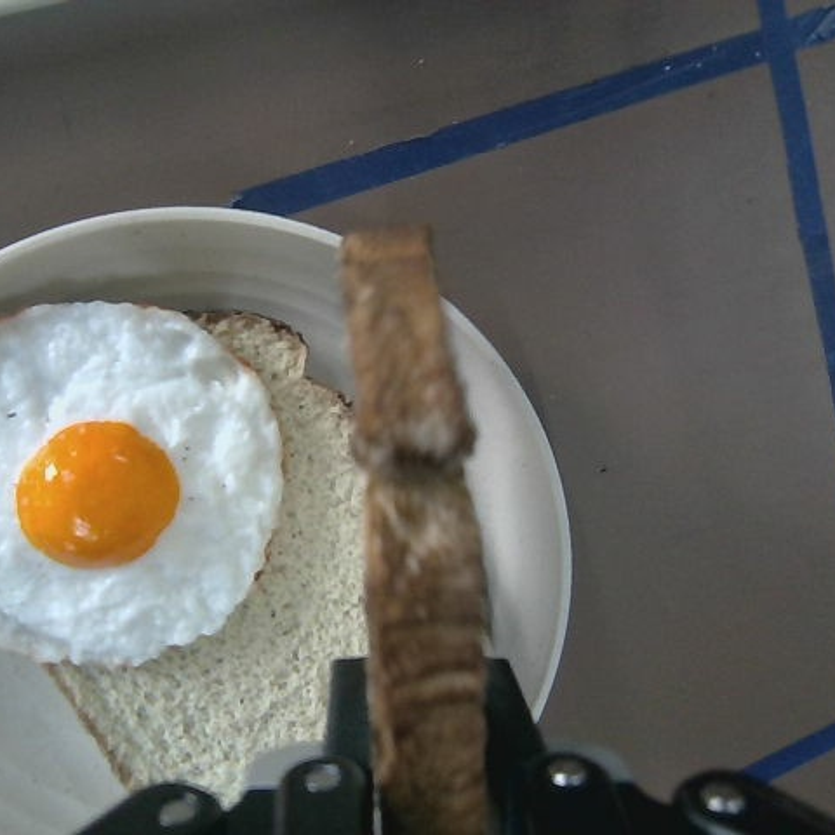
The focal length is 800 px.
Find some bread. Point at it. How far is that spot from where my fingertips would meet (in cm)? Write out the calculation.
Where the fingertips would meet: at (419, 714), depth ~ 16.0 cm
Bread: at (414, 435), depth ~ 12.0 cm
Ahead = object depth - fingertip depth = 12.0 - 16.0 = -4.0 cm
Right of the fingertips ~ -0.3 cm
Down from the fingertips ~ -5.6 cm
Total distance = sqrt(ahead**2 + right**2 + down**2) = sqrt((-4.0)**2 + (-0.3)**2 + (-5.6)**2) = 6.9 cm
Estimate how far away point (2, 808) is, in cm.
21.4
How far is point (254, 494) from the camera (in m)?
0.20
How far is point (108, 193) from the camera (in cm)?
21.0
